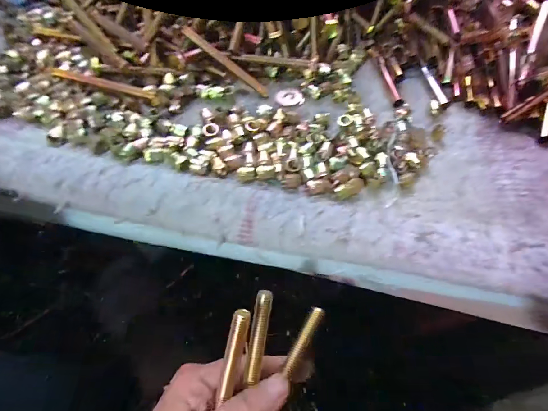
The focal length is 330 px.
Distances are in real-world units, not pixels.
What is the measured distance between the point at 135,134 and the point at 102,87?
2.54 inches

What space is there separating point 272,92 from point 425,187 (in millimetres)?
170

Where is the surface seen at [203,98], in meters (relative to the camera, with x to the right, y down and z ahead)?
(-0.066, -0.102, 0.309)

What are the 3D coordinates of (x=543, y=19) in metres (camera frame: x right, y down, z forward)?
(0.251, -0.174, 0.304)

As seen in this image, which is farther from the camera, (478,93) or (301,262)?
(478,93)

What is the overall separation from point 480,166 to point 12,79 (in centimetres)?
42.5

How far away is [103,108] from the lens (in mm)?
286

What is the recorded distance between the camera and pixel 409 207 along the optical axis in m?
0.26

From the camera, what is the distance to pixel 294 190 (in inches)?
10.20

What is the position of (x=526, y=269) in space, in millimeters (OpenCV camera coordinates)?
(179, 45, 231)

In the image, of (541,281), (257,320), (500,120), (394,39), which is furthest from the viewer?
(394,39)

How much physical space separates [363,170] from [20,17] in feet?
1.29

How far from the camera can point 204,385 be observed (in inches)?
7.47

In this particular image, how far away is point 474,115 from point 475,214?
0.12 meters

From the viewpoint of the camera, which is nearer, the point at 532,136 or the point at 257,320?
the point at 257,320

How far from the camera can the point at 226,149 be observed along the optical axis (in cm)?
27.1

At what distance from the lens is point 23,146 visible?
0.842 feet

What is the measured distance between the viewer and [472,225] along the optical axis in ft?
0.82

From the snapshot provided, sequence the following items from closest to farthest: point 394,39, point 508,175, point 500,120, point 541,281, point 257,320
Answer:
point 257,320 < point 541,281 < point 508,175 < point 500,120 < point 394,39

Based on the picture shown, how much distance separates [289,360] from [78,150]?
0.23m

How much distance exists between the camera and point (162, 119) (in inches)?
11.18

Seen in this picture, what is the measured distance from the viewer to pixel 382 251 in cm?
22.9

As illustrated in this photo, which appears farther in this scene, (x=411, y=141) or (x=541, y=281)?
(x=411, y=141)
